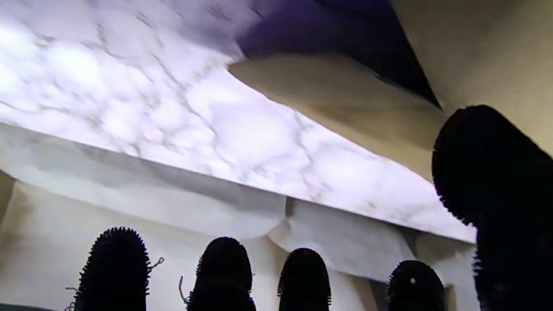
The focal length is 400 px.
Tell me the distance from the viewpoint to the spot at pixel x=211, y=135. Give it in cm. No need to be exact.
About 30 cm.

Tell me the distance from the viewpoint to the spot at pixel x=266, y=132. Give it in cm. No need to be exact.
About 28 cm.

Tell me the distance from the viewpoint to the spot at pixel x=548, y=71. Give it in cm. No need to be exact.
About 17 cm.

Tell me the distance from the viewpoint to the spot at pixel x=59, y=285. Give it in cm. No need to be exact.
About 53 cm.

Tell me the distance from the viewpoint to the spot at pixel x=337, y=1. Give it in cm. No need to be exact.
About 15 cm.

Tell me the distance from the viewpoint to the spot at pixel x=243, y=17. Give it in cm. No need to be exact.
About 17 cm.

